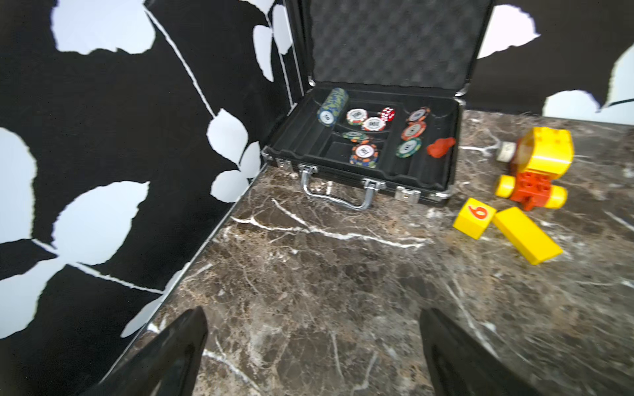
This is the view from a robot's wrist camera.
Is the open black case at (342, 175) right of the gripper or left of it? From what I can see, right.
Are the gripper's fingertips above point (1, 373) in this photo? Yes.
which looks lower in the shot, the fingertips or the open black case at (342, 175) In the shot, the fingertips appear lower than the open black case at (342, 175).
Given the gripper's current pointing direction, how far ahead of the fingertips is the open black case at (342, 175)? Approximately 9.3 in.
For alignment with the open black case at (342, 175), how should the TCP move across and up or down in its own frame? It's 1.8 in to the right and 1.5 in down in the gripper's frame.
